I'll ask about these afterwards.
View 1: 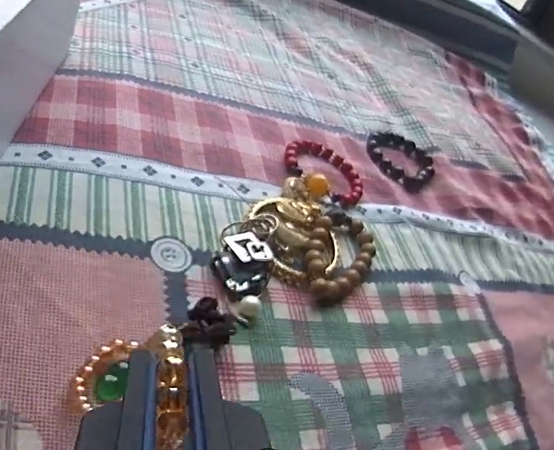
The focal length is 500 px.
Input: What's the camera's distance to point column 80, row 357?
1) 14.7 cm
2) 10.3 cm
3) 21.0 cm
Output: 3
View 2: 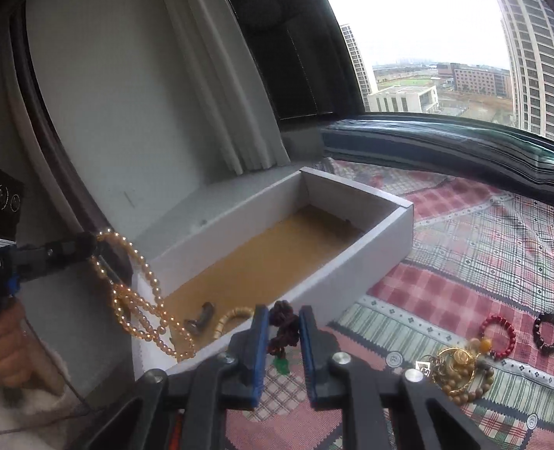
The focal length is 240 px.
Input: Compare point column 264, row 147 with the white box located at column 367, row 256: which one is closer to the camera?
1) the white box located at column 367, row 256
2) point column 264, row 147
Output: 1
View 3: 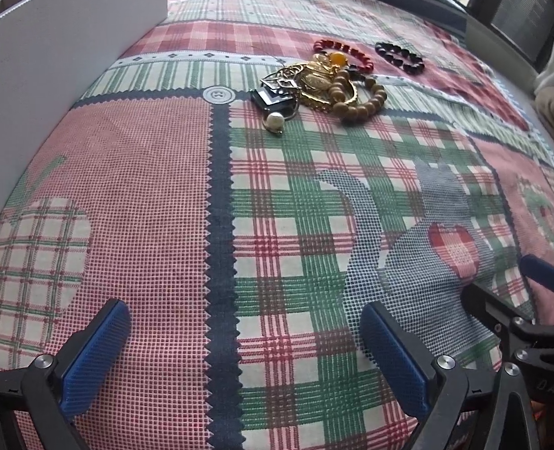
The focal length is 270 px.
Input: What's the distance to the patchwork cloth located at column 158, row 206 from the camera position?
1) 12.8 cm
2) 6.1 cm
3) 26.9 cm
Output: 1
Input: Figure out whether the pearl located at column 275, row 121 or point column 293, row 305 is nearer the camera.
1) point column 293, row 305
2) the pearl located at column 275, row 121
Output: 1
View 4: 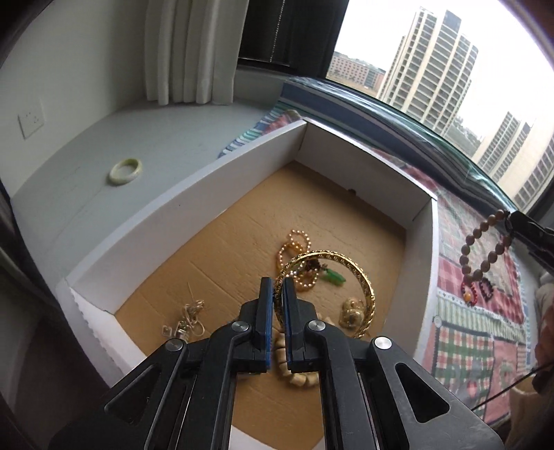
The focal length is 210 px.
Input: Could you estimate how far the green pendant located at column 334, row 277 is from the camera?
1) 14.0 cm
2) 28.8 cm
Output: 2
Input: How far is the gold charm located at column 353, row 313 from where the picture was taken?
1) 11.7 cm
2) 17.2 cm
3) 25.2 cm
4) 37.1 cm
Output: 3
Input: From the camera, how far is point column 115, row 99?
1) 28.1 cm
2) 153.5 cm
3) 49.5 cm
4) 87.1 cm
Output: 3
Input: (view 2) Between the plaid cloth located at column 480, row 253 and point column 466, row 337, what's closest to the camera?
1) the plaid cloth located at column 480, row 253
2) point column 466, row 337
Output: 2
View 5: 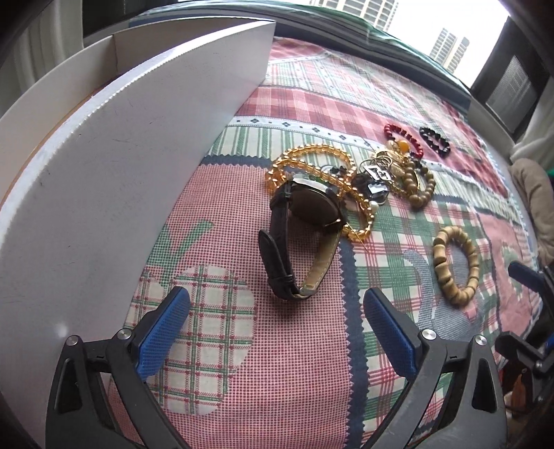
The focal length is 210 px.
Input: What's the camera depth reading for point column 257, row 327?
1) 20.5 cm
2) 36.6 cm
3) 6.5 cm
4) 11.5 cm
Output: 4
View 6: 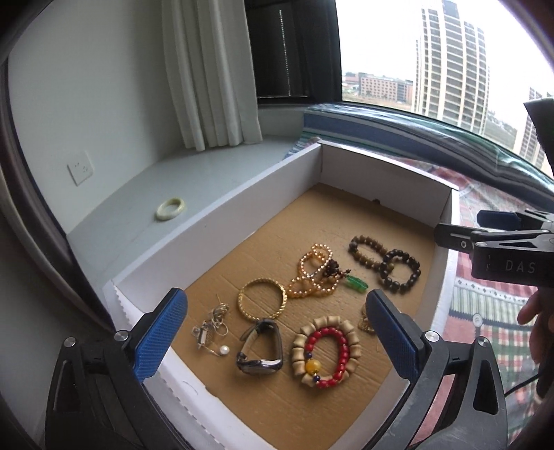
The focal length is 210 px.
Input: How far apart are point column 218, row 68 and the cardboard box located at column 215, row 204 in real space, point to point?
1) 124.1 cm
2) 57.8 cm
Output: 2
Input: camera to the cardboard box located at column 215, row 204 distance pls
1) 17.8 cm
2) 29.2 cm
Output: 2
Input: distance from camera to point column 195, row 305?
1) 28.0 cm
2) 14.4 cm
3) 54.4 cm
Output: 1
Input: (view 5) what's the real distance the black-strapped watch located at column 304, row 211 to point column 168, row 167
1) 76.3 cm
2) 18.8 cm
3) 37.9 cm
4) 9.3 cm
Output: 4
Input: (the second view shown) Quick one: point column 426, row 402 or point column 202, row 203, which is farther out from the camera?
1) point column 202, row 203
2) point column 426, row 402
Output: 1
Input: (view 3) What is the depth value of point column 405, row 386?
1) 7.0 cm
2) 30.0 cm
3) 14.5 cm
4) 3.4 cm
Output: 1
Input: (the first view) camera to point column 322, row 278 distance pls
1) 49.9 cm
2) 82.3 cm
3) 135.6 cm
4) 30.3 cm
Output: 4
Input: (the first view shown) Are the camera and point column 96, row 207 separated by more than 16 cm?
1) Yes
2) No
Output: 1
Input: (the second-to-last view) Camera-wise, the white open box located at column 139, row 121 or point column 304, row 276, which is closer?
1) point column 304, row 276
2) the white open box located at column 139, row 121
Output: 2
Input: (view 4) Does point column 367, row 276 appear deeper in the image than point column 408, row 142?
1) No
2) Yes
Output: 1
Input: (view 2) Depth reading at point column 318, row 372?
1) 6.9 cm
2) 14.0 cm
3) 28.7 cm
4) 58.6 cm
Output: 1
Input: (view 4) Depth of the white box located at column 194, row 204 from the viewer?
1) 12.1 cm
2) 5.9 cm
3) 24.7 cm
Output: 3
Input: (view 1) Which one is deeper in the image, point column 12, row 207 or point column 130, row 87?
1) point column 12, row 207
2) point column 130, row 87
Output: 2
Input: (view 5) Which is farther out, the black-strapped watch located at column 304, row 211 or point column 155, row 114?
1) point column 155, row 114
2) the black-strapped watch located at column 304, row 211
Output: 2
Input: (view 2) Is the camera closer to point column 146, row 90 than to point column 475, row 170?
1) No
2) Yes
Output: 1
